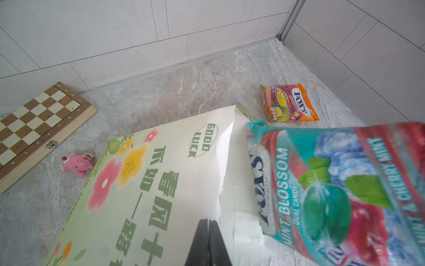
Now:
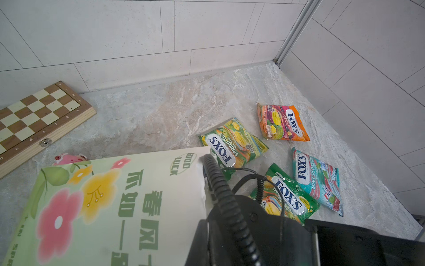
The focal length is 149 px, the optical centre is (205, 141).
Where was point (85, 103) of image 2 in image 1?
[84, 102]
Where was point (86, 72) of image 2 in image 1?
[82, 70]
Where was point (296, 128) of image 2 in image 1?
[304, 108]
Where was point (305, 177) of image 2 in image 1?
hidden
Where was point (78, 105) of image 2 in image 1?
[79, 105]
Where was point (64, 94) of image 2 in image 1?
[64, 95]
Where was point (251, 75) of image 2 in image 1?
[253, 56]
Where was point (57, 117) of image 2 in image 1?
[60, 118]
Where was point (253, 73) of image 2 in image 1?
[255, 53]
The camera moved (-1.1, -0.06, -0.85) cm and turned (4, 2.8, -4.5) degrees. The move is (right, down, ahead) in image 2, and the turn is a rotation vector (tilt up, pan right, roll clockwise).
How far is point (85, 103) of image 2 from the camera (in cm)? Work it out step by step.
In image 1: (84, 102)
Lens distortion: small
With the camera's turn undone = (84, 102) rotated by (-4, -2.8, 4.5) degrees = (77, 102)
Parallax in x = 77 - 85 = -8 px, too small to triangulate
Depth ≈ 37.8 cm
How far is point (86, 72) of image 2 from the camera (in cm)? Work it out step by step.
In image 1: (82, 70)
Lens distortion: small, but non-square pixels can throw off triangulation
Depth ≈ 41.2 cm
